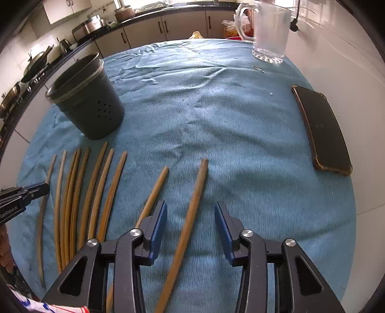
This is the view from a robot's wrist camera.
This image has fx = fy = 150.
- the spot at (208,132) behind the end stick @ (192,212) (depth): 0.037 metres
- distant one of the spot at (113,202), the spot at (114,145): the spot at (114,145)
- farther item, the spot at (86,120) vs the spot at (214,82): the spot at (214,82)
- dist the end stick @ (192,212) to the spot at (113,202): 0.086 metres
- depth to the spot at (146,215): 0.128 metres
